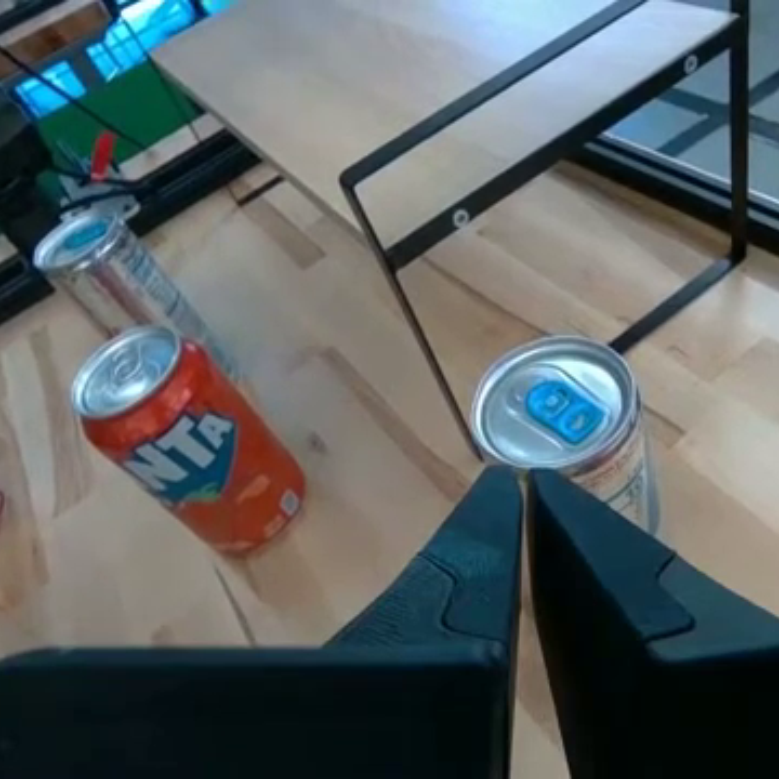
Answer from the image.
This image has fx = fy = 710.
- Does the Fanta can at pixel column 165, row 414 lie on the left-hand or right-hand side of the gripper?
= left
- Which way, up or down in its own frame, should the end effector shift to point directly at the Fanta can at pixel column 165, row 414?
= down
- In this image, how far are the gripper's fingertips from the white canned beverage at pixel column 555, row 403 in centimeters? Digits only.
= 10.7
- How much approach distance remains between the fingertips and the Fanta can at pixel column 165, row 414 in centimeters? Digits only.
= 18.5
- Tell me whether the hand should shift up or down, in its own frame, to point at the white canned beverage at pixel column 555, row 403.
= down
